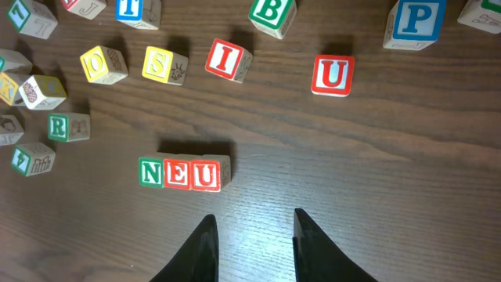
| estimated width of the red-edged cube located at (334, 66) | 3.0 centimeters. |
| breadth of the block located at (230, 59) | 3.9 centimeters. |
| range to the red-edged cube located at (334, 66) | 20.1 centimeters. |
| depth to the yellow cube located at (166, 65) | 24.1 centimeters. |
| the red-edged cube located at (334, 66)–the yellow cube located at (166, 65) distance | 15.2 centimeters. |
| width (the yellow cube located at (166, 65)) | 4.1 centimeters. |
